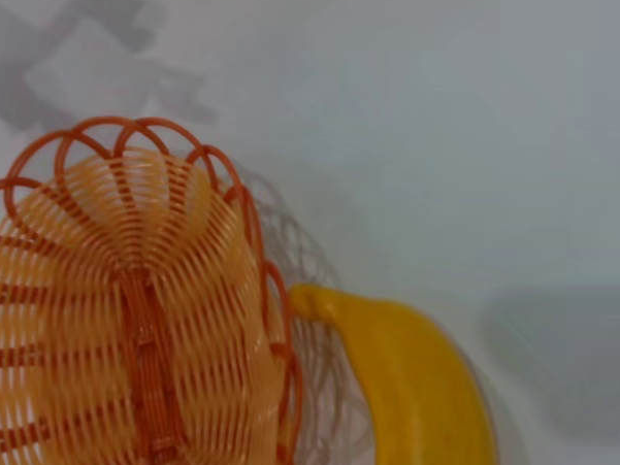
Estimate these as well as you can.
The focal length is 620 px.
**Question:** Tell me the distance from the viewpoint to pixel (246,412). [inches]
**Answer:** 9 inches

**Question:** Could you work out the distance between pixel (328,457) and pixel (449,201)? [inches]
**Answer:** 5 inches

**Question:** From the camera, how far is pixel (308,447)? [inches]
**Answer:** 9 inches

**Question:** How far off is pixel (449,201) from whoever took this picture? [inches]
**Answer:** 11 inches

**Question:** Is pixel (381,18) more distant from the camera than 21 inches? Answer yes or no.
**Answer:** no

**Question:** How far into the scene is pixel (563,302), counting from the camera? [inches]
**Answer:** 10 inches

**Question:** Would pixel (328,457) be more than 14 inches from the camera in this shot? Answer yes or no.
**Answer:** no

